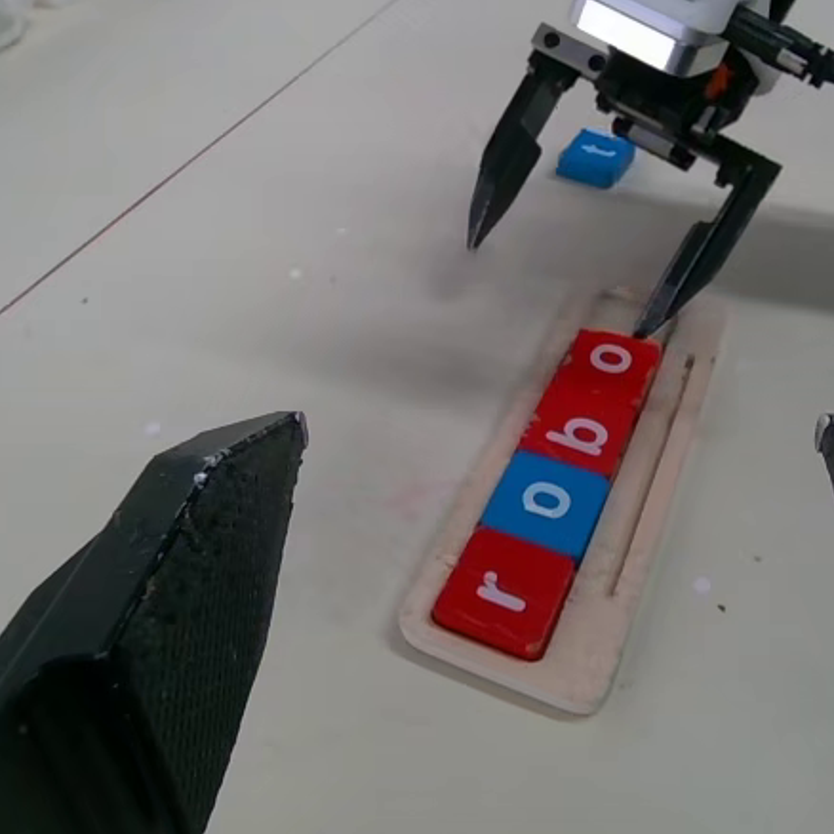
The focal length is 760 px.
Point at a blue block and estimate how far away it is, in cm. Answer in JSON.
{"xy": [526, 509], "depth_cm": 22.2}
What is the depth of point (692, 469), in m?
0.241
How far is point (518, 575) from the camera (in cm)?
20.6
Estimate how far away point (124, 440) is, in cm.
23.9
